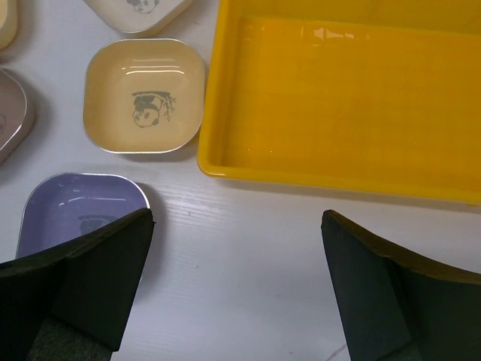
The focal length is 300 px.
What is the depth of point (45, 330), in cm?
7.2
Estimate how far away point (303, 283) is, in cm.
33.7
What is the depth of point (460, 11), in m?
0.35
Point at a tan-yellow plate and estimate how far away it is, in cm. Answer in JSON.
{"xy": [146, 83], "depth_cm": 38.2}
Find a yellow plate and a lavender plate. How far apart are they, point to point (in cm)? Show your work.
Yellow plate: at (364, 104), depth ≈ 36.9 cm
Lavender plate: at (71, 204), depth ≈ 35.6 cm
Difference across the image ≈ 38.3 cm
Depth difference = 36.9 − 35.6 = 1.3 cm
Straight-line distance = √(difference across the image² + depth difference²) = √(38.3² + 1.3²) = 38.3 cm
